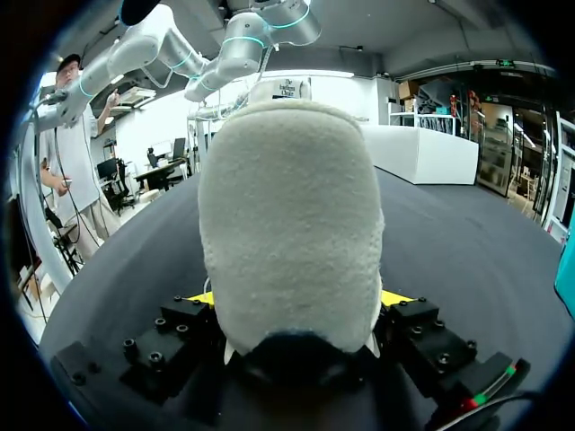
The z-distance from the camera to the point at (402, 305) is 7.3 cm.
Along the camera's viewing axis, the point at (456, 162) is 37.8 cm out.
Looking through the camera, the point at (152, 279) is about 14.5 cm away.
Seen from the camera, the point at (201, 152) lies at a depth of 182.6 cm.
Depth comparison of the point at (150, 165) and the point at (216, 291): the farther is the point at (150, 165).
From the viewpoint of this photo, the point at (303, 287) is 5.1 cm away.
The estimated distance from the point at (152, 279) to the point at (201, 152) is 211.5 cm.
